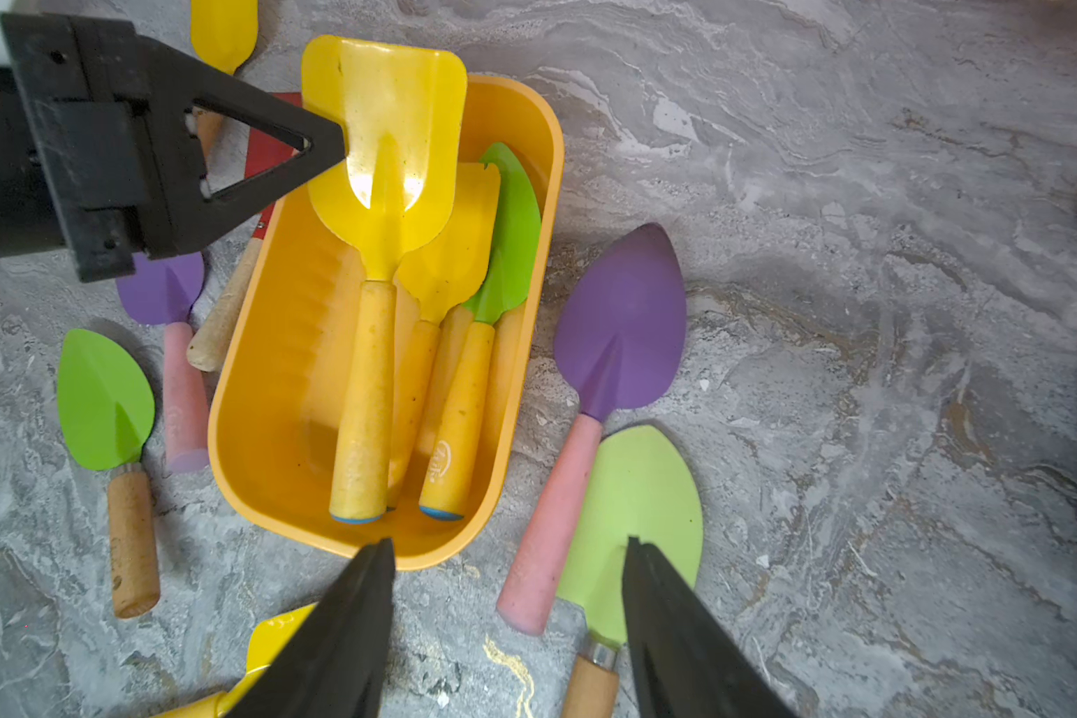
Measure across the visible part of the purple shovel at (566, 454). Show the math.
True size ≈ 20.6 cm
Edges: (497, 603), (668, 238)
Size in pixels = sqrt((668 - 497)^2 + (603 - 238)^2) = 403 px
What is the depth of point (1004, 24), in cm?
28.5
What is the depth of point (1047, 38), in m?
0.278
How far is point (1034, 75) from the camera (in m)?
0.274
